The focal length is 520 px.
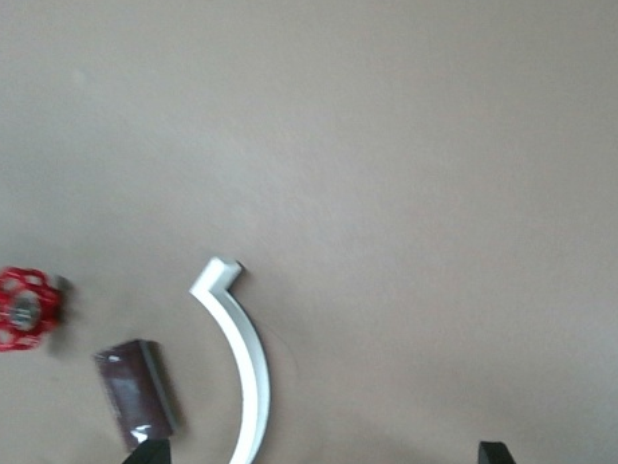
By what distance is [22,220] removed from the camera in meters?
0.360

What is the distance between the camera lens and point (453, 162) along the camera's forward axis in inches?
11.84

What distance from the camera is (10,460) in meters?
0.345

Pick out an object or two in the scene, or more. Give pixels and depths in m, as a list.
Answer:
- white curved strip (250, 393): 0.289 m
- red valve (16, 307): 0.315 m

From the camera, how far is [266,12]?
33.7 cm

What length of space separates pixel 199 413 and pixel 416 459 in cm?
13.5

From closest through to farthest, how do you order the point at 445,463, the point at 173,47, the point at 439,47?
the point at 445,463 < the point at 439,47 < the point at 173,47

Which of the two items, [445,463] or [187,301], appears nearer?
[445,463]

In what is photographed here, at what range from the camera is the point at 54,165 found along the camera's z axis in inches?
14.14

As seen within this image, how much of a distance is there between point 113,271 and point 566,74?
0.983ft

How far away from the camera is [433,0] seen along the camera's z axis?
314 mm

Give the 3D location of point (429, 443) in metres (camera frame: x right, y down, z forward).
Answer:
(0.069, 0.122, 0.286)

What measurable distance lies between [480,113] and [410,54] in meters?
0.055

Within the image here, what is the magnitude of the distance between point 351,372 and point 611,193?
180mm

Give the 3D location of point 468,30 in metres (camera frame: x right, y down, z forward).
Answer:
(0.094, -0.119, 0.307)

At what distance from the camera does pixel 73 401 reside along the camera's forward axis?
34.0 cm

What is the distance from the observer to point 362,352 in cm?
30.1

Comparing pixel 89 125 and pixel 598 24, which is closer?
pixel 598 24
